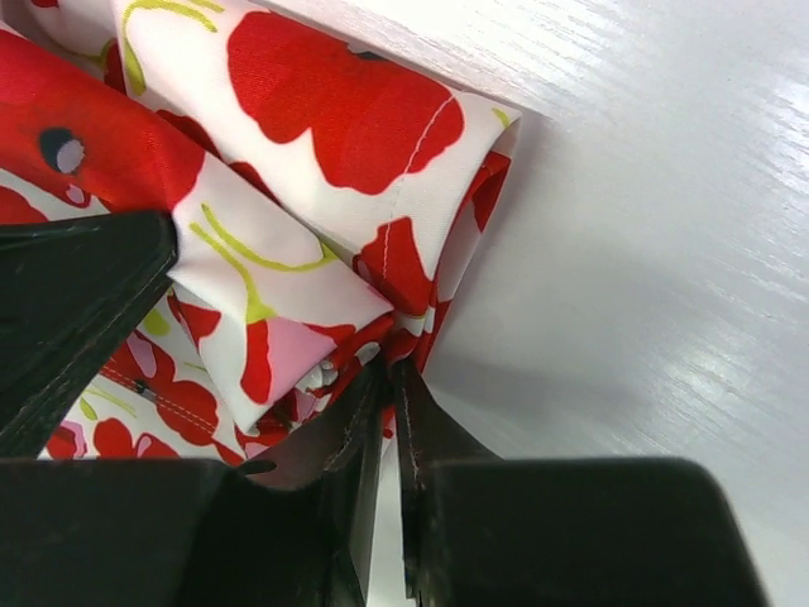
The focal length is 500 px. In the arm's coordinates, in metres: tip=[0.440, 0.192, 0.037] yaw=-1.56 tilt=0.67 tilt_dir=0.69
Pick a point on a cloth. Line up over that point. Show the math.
Cloth: pixel (326, 177)
Where the gripper would land: (401, 361)
Error right in the image: about -0.002 m
Error up in the image: about 0.059 m
Image right, in the arm's axes = (cos(yaw), sin(yaw)) = (cos(-1.56), sin(-1.56)) = (0.011, -1.000)
Image up, in the arm's axes = (-sin(yaw), cos(yaw)) = (1.000, 0.011)
Move = error right * image right + error up * image up = -0.002 * (0.011, -1.000) + 0.059 * (1.000, 0.011) = (0.059, 0.003) m
Target = tip + move = (0.440, 0.192) + (0.059, 0.003) = (0.499, 0.195) m
Length of the move = sqrt(0.059^2 + 0.003^2) = 0.059 m
Lined up before the move (within 0.02 m)? 0.059 >= 0.02, so no
